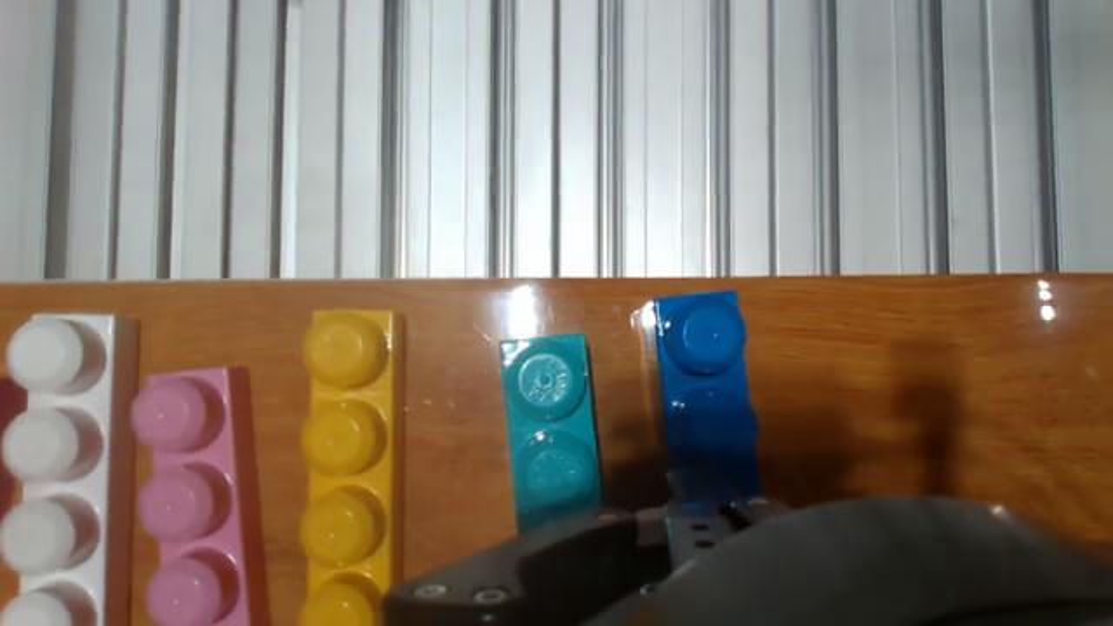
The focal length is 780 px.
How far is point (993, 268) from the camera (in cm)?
32.5
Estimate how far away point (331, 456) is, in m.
0.278
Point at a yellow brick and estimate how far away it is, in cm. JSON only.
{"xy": [353, 338], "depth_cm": 28.1}
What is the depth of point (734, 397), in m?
0.272
